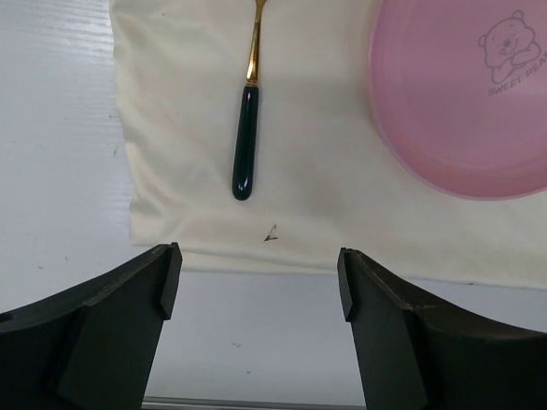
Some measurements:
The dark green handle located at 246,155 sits 266 mm from the camera.
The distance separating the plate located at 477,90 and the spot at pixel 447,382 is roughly 249 mm.
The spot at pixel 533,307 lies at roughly 344 mm from the camera.
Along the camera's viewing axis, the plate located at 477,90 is 255 mm out.
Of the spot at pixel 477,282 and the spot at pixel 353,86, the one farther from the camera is the spot at pixel 477,282.
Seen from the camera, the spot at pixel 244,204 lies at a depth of 286 mm.
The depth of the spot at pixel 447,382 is 62 mm.
